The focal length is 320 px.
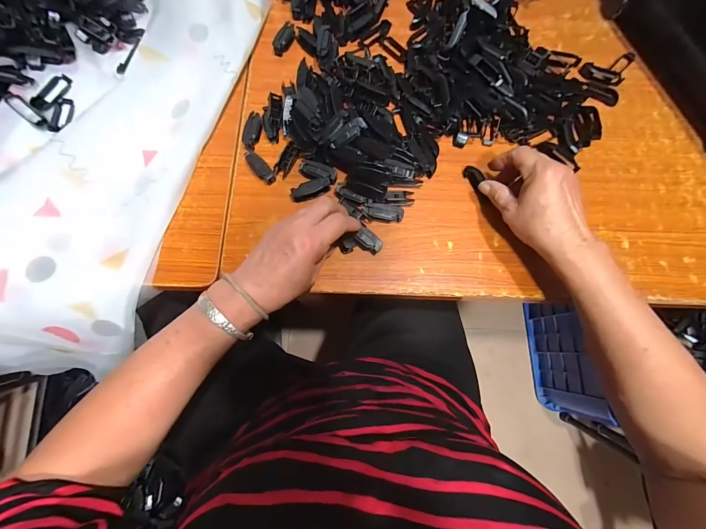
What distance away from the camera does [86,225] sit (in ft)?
1.261

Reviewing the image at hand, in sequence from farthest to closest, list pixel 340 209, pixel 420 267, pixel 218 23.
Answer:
pixel 218 23
pixel 420 267
pixel 340 209

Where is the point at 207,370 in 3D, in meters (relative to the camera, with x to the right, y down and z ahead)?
(-0.135, 0.098, 0.294)

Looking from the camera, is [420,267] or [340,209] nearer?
[340,209]

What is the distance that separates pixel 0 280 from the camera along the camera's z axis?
0.361m

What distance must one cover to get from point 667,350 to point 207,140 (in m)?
0.542

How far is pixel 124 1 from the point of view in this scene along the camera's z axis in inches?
17.77

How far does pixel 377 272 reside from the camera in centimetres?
37.8

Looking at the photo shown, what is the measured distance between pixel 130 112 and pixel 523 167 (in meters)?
0.478

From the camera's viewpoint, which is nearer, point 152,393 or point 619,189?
point 152,393

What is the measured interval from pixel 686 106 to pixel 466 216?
0.346 m

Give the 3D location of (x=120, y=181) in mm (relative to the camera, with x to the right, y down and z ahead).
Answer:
(-290, -104, 393)

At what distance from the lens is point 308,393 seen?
14.64 inches

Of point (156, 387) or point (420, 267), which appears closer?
point (156, 387)

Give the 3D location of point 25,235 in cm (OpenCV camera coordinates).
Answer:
(-37.8, -3.3, 36.5)

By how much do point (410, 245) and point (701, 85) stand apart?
0.433 meters

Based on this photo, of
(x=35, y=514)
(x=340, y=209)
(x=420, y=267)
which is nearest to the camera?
(x=35, y=514)

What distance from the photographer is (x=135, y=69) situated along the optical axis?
1.331 feet

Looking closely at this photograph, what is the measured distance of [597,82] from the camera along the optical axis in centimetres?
44.5

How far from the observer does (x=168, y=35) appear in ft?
1.403

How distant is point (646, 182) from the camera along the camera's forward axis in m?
0.406

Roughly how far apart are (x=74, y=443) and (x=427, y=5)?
0.667 m

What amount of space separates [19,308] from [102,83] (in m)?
0.305
